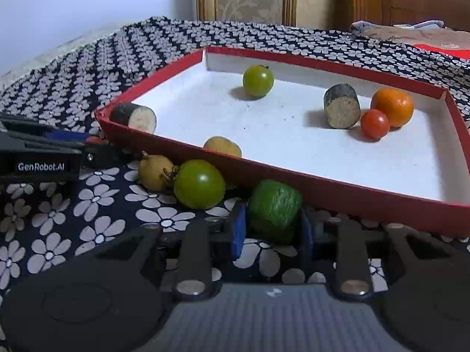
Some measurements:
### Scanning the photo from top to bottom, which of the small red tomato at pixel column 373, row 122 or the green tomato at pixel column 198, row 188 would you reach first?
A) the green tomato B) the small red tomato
B

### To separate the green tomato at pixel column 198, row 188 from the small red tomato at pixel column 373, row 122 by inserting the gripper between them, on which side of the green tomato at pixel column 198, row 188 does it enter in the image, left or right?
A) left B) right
B

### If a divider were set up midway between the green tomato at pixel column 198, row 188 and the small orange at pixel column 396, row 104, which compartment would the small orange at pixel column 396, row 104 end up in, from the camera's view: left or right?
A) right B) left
A

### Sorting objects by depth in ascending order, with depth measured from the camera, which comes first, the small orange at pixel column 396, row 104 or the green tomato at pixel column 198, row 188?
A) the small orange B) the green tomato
B

